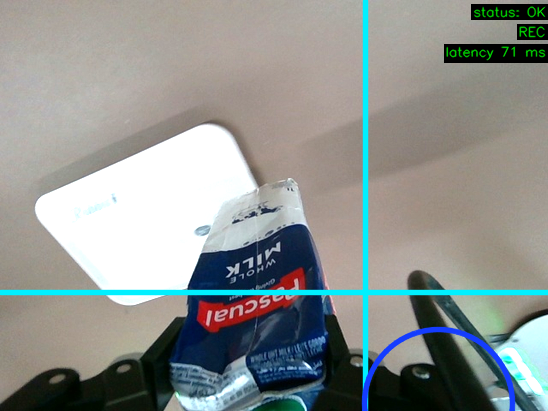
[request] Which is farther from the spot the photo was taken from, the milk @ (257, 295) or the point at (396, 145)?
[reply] the point at (396, 145)
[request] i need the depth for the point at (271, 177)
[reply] approx. 43.6cm
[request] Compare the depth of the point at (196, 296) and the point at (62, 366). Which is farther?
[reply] the point at (62, 366)
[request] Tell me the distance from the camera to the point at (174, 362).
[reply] approx. 12.3cm
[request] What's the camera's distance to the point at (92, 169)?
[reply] approx. 43.4cm
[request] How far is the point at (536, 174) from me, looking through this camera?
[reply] approx. 42.8cm
